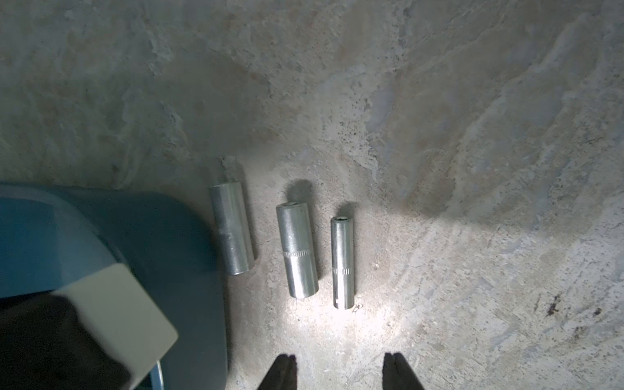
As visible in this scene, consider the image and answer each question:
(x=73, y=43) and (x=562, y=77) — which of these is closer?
(x=562, y=77)

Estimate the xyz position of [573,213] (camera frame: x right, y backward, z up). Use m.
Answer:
(0.122, -0.120, -0.008)

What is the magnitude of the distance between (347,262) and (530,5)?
0.13 metres

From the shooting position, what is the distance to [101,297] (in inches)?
3.45

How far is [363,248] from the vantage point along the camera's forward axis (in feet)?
0.48

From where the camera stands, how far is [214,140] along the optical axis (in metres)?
0.16

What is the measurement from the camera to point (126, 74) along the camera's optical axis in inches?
6.54

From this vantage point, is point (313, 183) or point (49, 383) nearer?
point (49, 383)

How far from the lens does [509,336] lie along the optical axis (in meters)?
0.13

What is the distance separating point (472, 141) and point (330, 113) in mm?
69

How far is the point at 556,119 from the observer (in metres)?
0.12

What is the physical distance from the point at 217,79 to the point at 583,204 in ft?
0.62

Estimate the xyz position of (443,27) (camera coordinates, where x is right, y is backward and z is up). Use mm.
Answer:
(60, -124, 70)

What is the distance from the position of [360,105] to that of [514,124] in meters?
0.07

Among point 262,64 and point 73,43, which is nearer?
point 262,64

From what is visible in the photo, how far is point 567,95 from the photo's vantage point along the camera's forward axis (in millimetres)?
115

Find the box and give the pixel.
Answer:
[61,231]

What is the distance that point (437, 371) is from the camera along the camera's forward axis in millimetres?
147
